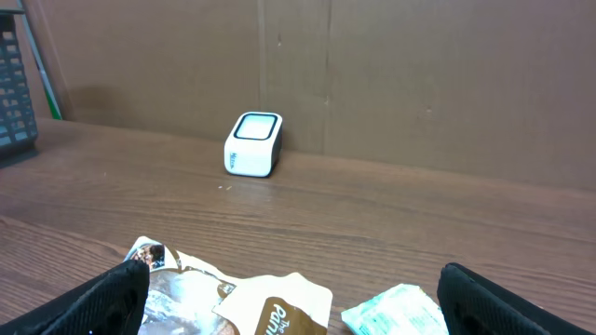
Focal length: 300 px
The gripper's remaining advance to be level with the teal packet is 114 mm.
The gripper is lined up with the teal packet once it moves 93 mm to the right and 154 mm down.
